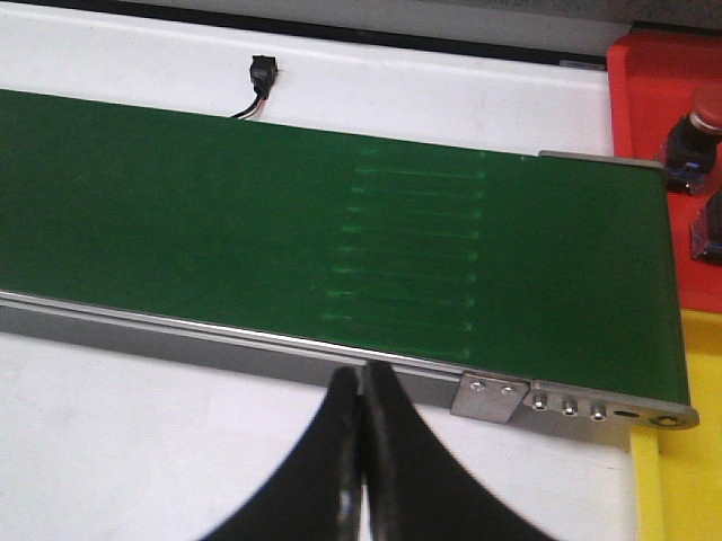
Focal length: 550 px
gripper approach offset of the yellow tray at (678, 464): 6 in
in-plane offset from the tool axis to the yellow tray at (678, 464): right 7 in / down 6 in
